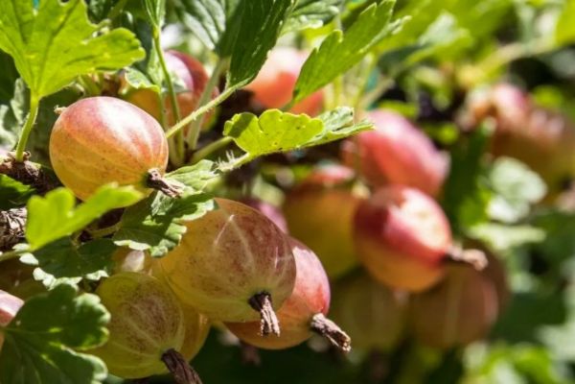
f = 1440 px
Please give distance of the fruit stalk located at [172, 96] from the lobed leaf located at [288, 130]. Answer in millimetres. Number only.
26
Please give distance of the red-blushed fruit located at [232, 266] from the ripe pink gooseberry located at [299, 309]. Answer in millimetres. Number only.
17
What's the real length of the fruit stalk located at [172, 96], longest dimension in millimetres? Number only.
22
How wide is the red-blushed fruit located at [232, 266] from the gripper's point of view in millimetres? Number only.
18
